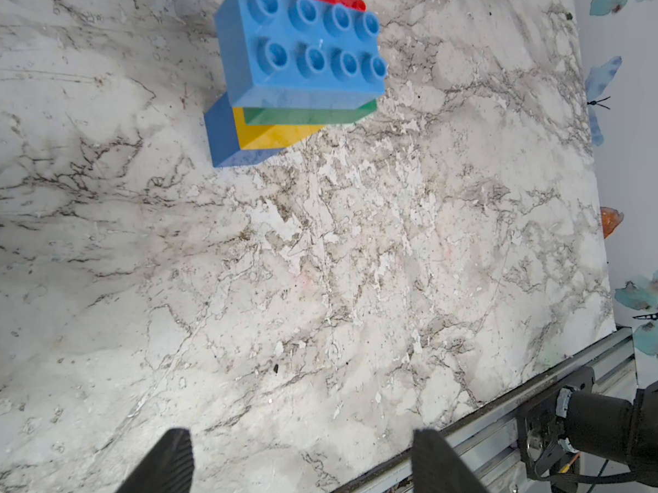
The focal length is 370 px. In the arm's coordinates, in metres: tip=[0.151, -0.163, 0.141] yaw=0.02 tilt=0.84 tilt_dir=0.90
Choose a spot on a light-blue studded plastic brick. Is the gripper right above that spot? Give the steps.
Light-blue studded plastic brick: at (299, 47)
Going straight down, the gripper lands at: (157, 364)
Offset right in the image ≈ 0.011 m
Offset up in the image ≈ 0.116 m
Image right, in the arm's axes = (cos(yaw), sin(yaw)) = (cos(0.02), sin(0.02)) = (1.000, 0.020)
Image up, in the arm's axes = (-sin(yaw), cos(yaw)) = (-0.020, 1.000)
Move = offset right × image right + offset up × image up = 0.011 × (1.000, 0.020) + 0.116 × (-0.020, 1.000) = (0.009, 0.116) m
New position = tip + move = (0.151, -0.163) + (0.009, 0.116) = (0.160, -0.047) m
Length of the move = √(0.009² + 0.116²) = 0.116 m
Lined up (within 0.02 m)? 0.116 ≥ 0.02, so no
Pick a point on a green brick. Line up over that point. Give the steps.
Green brick: at (325, 118)
Going straight down, the gripper lands at: (157, 364)
Offset right in the image ≈ 0.045 m
Offset up in the image ≈ 0.109 m
Image right, in the arm's axes = (cos(yaw), sin(yaw)) = (cos(0.02), sin(0.02)) = (1.000, 0.020)
Image up, in the arm's axes = (-sin(yaw), cos(yaw)) = (-0.020, 1.000)
Move = offset right × image right + offset up × image up = 0.045 × (1.000, 0.020) + 0.109 × (-0.020, 1.000) = (0.043, 0.110) m
New position = tip + move = (0.151, -0.163) + (0.043, 0.110) = (0.194, -0.053) m
Length of the move = √(0.043² + 0.110²) = 0.118 m
Lined up to begin with (within 0.02 m)? 0.118 ≥ 0.02, so no
